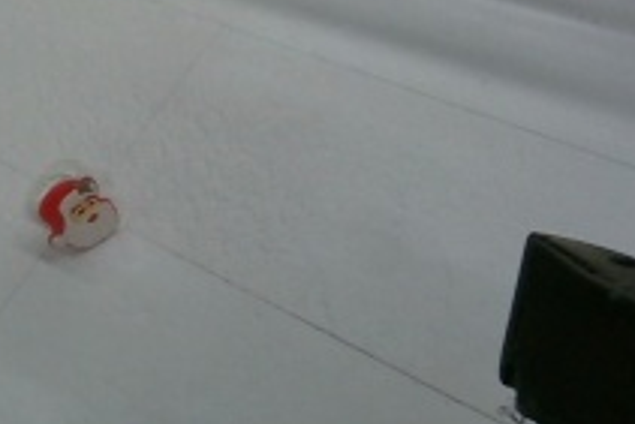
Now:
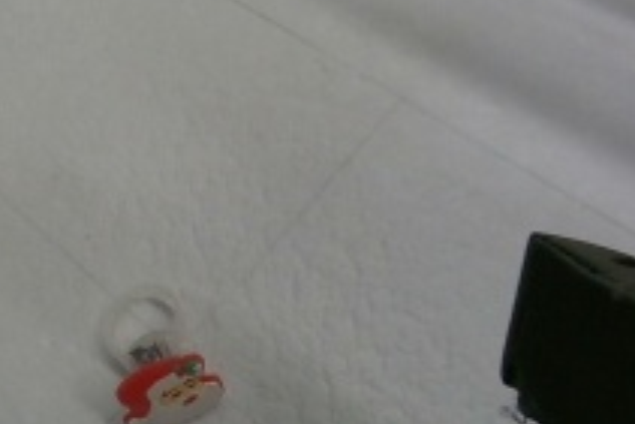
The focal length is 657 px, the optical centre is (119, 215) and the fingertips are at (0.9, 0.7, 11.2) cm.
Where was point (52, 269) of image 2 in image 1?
out of view
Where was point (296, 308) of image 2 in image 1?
[164, 162]
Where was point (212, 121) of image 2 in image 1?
[92, 59]
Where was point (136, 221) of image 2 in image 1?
[46, 129]
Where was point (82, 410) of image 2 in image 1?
[20, 254]
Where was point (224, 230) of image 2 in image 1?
[108, 124]
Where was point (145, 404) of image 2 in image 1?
[61, 220]
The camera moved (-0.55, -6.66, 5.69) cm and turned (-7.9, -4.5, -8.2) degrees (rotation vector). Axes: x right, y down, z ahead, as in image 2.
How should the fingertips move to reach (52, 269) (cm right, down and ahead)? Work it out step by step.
Match in image 1: out of view, so can't triangulate
Estimated depth ≈ 17.2 cm
Right of the camera = (x - centre x) · depth / focal length = (52 - 119) · 17.2 / 657 = -1.8 cm
Down from the camera = (y - centre y) · depth / focal length = (269 - 215) · 17.2 / 657 = 1.4 cm
Offset = (right, down, depth) - fingertips = (-1.8, 1.4, 17.2) - (0.9, 0.7, 11.2) = (-2.7, 0.7, 6.0) cm
Between the fingers? no
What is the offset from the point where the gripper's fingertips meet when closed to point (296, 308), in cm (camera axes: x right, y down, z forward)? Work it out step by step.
Match in image 1: (164, 162)
Lens distortion: small
Corrected for the turn = (164, 162) rotated by (7.9, 4.5, 8.2) degrees = (232, 80)
Shift in y = 80 - 308 = -228 px
Pixels from centre = 80 - 215 = -135 px
Depth = (focal length · move down - pixels from centre · move ahead) / shift = (657 · (-6.66) - (-135) · 5.69) / (-228) = (-4375.62 - (-768.15)) / (-228) = -3607.47 / (-228) = 15.8 cm
Right of the camera = (x - centre x) · depth / focal length = (296 - 119) · 15.8 / 657 = 4.3 cm
Down from the camera = (y - centre y) · depth / focal length = (308 - 215) · 15.8 / 657 = 2.2 cm
Offset = (right, down, depth) - fingertips = (4.3, 2.2, 15.8) - (0.9, 0.7, 11.2) = (3.4, 1.5, 4.6) cm
Between the fingers? no
